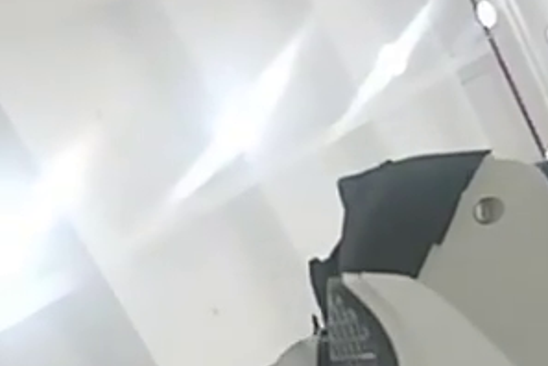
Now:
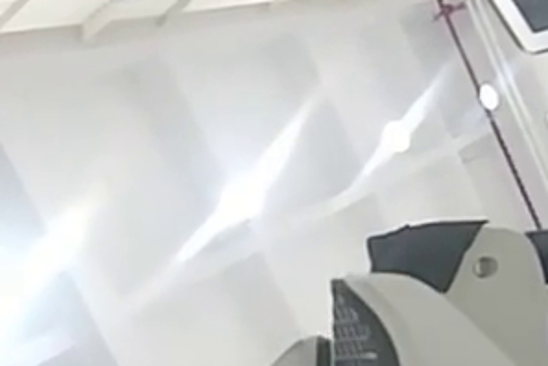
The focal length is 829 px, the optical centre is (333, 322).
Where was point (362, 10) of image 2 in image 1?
out of view
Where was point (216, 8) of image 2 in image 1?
out of view
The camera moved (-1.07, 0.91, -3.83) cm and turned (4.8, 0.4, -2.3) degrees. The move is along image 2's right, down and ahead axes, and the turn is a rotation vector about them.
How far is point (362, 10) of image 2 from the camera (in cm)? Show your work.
Match in image 1: out of view, so can't triangulate
Estimated depth: about 721.2 cm
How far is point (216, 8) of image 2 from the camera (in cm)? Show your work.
Match in image 1: out of view, so can't triangulate
Estimated depth: about 634.4 cm
